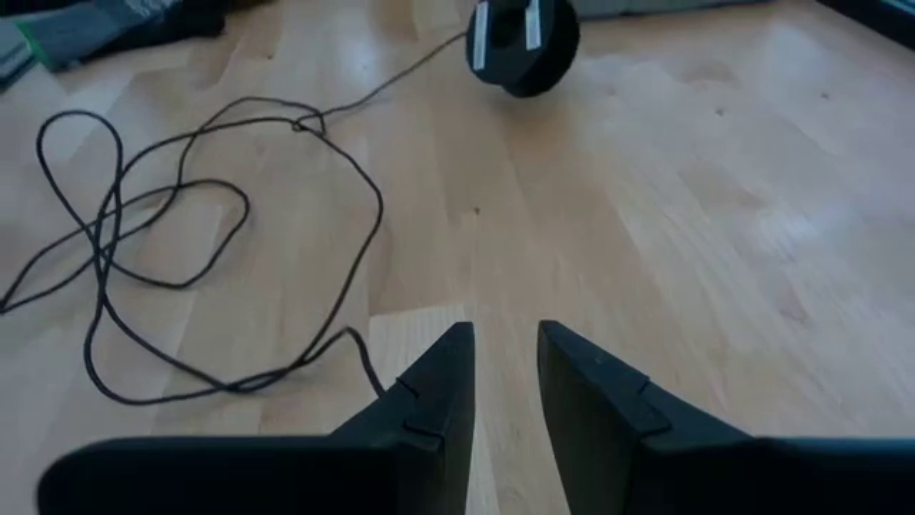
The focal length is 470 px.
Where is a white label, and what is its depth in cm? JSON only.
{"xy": [481, 27], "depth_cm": 31.7}
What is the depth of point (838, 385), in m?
0.171
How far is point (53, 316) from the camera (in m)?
0.226
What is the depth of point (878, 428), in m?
0.160
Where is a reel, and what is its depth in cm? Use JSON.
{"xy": [522, 30], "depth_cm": 30.5}
